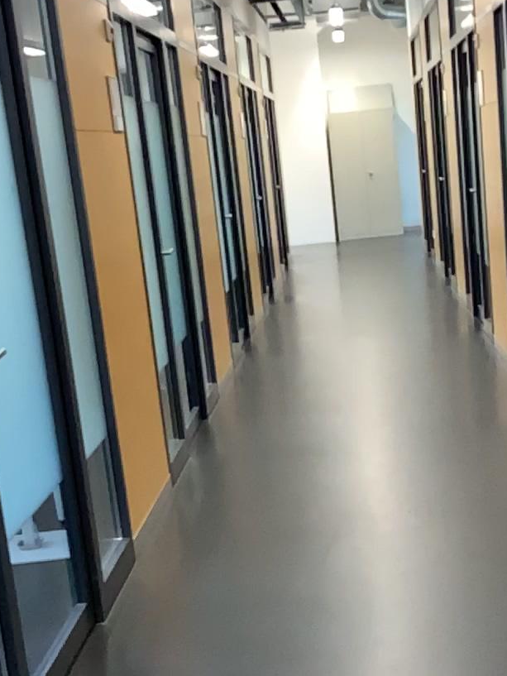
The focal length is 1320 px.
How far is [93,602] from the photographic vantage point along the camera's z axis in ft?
13.9

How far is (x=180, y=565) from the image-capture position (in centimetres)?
466

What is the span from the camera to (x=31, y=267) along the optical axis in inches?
162

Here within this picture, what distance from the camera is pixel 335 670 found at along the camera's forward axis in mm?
3617
